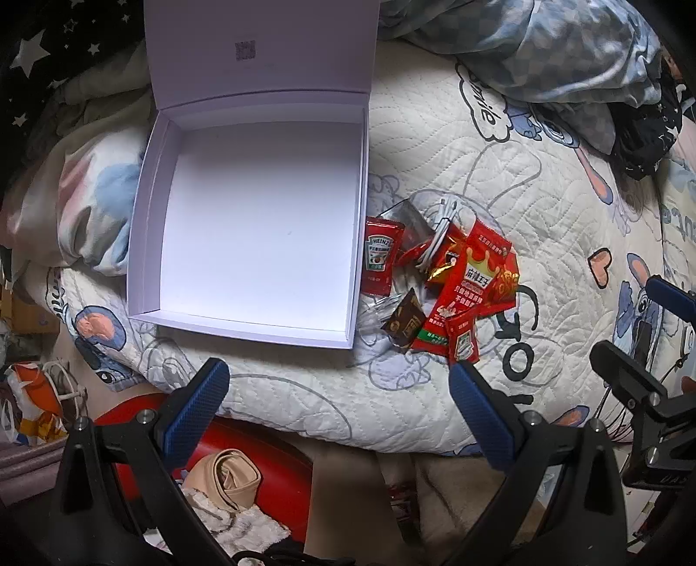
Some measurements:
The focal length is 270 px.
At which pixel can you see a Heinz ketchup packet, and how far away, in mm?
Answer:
379,257, 244 mm
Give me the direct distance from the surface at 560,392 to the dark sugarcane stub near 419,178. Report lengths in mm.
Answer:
not in view
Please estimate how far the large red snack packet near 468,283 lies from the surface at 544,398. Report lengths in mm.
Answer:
209 mm
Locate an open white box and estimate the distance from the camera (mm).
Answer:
257,227, 261 mm
